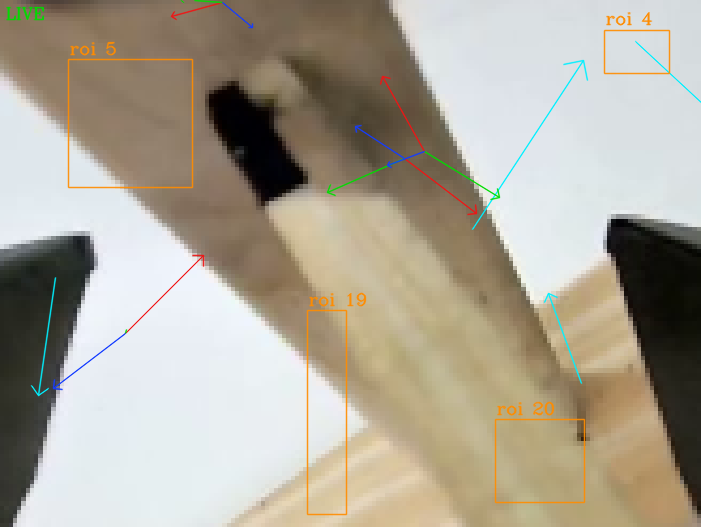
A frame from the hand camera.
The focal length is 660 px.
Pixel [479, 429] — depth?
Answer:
6.9 cm
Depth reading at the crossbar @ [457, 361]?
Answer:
7.0 cm
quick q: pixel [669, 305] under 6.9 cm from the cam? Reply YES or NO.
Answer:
NO
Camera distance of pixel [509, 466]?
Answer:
6.9 cm
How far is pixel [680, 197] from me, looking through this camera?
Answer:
20.0 cm
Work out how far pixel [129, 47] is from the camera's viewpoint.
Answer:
6.5 cm
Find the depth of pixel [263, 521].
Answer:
20.7 cm
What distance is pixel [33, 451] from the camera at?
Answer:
8.0 cm
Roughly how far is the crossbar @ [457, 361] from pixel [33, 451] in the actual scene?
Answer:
5.3 cm
